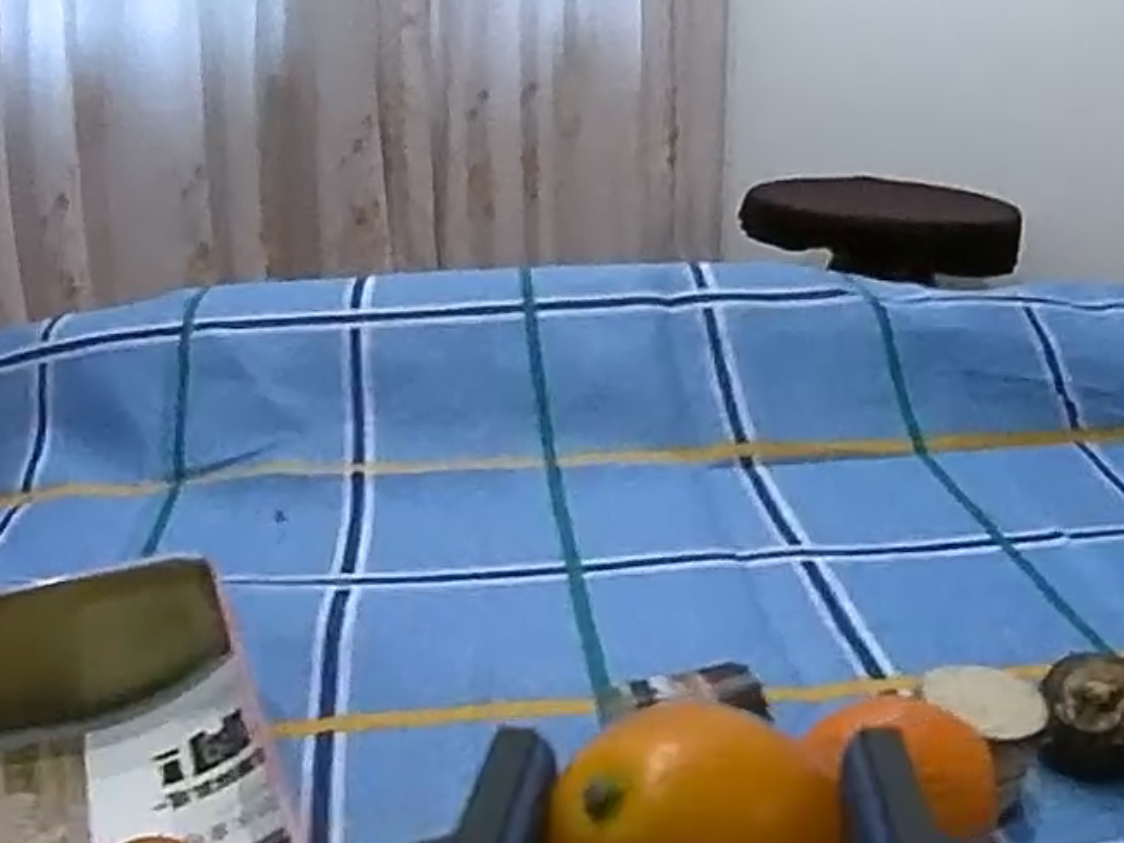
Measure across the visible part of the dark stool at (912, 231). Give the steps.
True size ≈ 58.2 cm
Endpoints: (740, 213), (1019, 243)
Size in pixels = sqrt((1019 - 740)^2 + (243 - 213)^2) = 281 px
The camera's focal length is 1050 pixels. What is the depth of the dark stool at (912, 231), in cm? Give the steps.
Depth = focal length * true size / size in pixels = 1050 * 58.2 / 281 = 217.5 cm
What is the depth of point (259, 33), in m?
1.20
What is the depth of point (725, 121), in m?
2.53
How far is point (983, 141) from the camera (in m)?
2.43
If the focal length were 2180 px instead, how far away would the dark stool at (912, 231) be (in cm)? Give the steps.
Depth = focal length * true size / size in pixels = 2180 * 58.2 / 281 = 451.5 cm
